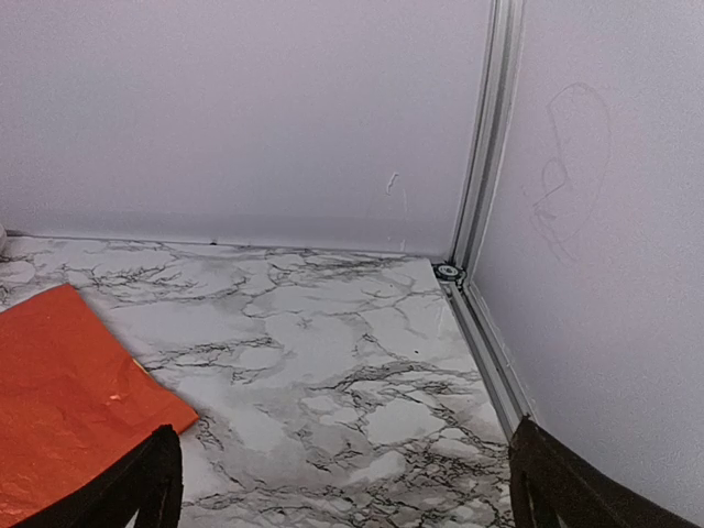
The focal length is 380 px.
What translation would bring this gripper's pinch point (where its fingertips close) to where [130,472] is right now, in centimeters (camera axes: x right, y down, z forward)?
(-4.9, -0.4, -2.7)

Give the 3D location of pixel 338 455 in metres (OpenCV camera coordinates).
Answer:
(-0.003, 0.125, 0.223)

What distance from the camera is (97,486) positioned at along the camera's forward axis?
5.9 centimetres

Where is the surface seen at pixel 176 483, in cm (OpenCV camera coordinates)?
(-4.6, 6.2, 8.6)

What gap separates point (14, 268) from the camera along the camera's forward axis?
0.366 meters

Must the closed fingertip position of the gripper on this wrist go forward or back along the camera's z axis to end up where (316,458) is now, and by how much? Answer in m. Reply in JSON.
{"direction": "forward", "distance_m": 0.127}

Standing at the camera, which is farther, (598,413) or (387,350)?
(387,350)

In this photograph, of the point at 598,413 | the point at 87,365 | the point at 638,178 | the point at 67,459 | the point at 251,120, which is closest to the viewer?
the point at 67,459

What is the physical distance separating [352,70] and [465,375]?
34.7cm

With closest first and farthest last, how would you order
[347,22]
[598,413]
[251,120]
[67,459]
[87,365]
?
[67,459], [598,413], [87,365], [347,22], [251,120]

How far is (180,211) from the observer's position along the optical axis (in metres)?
0.477

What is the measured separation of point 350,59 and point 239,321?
31.3 cm

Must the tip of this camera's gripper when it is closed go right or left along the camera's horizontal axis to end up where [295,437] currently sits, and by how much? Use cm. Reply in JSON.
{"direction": "left", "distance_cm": 3.3}

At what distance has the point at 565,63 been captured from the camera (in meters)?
0.279

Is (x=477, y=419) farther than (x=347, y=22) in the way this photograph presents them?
No

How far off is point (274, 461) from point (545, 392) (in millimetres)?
243

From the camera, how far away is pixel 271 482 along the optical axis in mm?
200

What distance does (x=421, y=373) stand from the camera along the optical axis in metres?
0.296

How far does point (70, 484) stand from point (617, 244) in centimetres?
40.4

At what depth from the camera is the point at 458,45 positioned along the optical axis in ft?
1.281

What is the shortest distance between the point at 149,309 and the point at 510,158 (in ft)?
1.392

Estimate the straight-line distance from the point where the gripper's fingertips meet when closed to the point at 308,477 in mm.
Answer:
141

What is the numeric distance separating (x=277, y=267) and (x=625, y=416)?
14.49 inches

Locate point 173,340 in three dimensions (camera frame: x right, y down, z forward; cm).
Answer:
(-14.7, 6.8, 30.3)

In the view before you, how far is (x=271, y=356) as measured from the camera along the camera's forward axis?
0.300 meters

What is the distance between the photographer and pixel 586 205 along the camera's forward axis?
26.5 cm

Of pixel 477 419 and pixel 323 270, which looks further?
pixel 323 270
